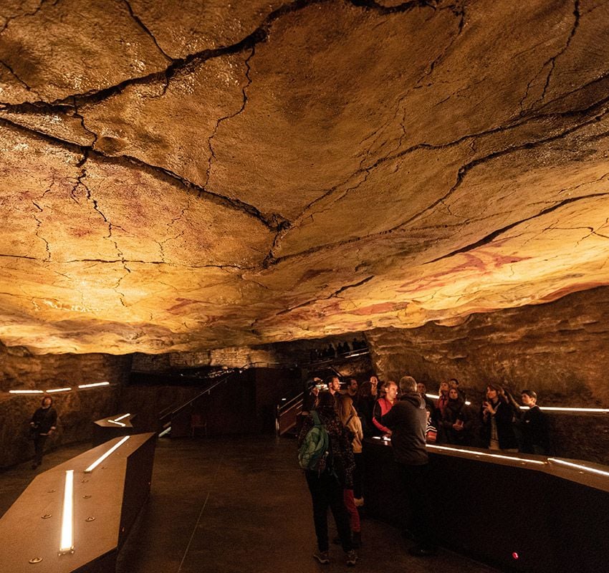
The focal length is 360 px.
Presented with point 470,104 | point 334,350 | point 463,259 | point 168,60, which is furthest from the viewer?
point 334,350

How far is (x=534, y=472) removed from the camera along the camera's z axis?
2451mm

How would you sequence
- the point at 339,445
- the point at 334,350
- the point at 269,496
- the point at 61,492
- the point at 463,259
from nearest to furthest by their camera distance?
the point at 61,492 < the point at 339,445 < the point at 463,259 < the point at 269,496 < the point at 334,350

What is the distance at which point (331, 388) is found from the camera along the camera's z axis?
11.9ft

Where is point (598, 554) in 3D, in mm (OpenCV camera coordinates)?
(1640, 1496, 2010)

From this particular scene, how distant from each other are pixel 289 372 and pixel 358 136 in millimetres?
10833

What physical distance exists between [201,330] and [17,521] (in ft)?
13.8

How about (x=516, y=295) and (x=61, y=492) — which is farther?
(x=516, y=295)

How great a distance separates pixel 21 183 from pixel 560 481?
3.65m

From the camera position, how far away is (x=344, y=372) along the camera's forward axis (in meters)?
11.4

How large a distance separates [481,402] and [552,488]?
3.89 meters

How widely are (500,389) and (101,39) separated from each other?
5967 mm

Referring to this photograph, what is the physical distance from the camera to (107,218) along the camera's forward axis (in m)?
2.42

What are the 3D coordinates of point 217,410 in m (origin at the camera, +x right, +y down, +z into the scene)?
(-2.55, 3.63, 10.54)

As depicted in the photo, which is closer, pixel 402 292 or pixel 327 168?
pixel 327 168

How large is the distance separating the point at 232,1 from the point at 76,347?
7.58 meters

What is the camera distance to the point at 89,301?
4.31 metres

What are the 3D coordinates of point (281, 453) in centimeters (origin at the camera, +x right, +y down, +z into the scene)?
(-47, 346, 750)

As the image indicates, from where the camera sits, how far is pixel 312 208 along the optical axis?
2422 mm

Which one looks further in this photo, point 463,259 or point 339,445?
point 463,259

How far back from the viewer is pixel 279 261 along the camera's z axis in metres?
3.29

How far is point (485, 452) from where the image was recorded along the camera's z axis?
10.2 ft

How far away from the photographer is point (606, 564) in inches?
77.3
